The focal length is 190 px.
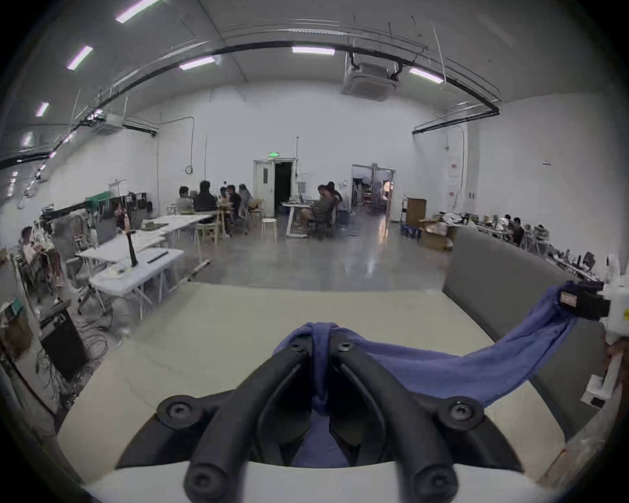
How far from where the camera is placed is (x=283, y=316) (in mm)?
978

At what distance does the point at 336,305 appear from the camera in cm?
110.3

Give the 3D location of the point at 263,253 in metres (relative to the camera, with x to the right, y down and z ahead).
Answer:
(-0.909, 0.027, 3.344)

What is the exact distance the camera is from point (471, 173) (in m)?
5.188

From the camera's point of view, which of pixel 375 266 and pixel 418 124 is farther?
pixel 418 124

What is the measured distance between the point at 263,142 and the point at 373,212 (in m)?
4.794

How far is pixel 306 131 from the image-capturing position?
5.822 metres

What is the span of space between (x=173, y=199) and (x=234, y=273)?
6285 millimetres

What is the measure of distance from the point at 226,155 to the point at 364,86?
17.057ft

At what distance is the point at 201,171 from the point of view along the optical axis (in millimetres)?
5942

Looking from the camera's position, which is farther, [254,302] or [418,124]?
[418,124]

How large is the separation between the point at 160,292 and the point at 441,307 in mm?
1820

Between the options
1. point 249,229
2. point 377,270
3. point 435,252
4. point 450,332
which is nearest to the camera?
point 450,332

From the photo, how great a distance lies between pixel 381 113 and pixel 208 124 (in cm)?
647.2

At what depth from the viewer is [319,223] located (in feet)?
13.920

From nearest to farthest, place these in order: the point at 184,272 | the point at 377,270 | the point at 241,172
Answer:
the point at 184,272 < the point at 377,270 < the point at 241,172

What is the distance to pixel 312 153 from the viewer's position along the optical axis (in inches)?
240.60

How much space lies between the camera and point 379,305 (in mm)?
1104

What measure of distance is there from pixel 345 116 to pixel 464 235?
6.619 meters

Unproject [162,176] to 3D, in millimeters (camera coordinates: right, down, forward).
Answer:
(-6185, -3014, 5789)

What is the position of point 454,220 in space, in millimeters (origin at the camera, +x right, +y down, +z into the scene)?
(3459, -773, 3867)

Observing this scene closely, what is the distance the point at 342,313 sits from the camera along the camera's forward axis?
1.035 meters
